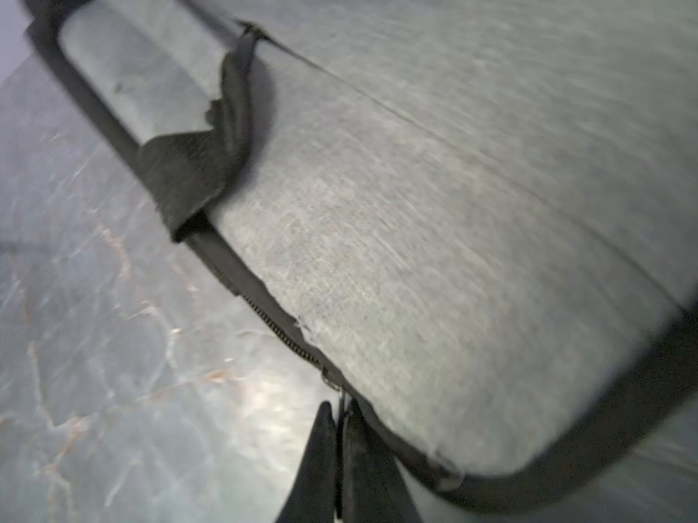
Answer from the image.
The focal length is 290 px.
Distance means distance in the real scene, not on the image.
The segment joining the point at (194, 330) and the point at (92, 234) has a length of 4.3 inches.
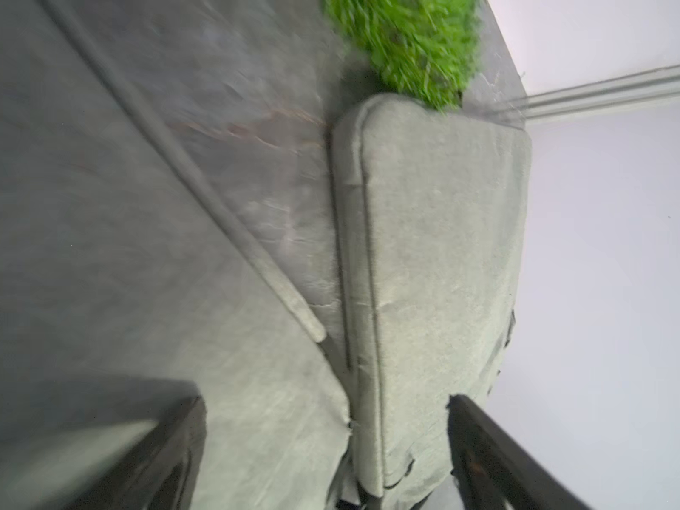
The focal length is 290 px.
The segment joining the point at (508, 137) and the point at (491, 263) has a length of 4.6 inches.
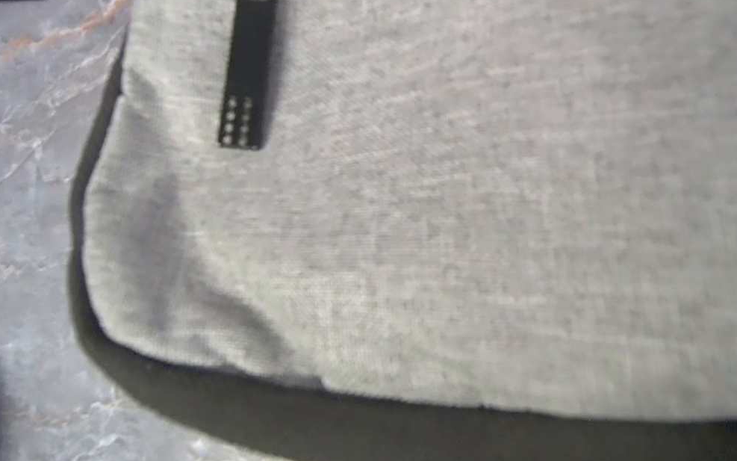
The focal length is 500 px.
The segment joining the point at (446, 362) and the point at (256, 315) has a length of 1.4 inches.
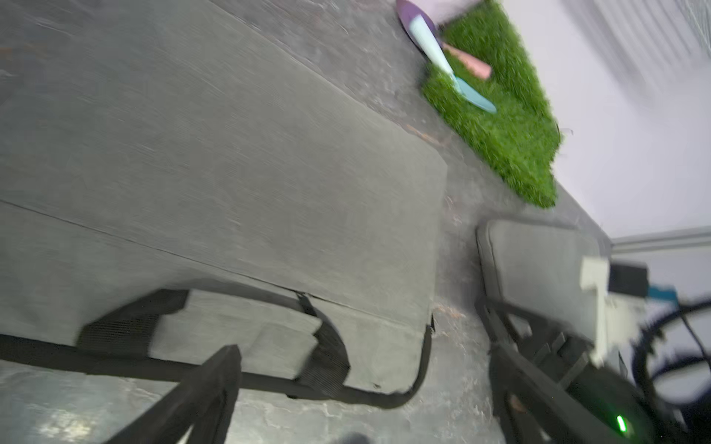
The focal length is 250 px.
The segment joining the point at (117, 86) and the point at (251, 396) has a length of 11.1 inches.
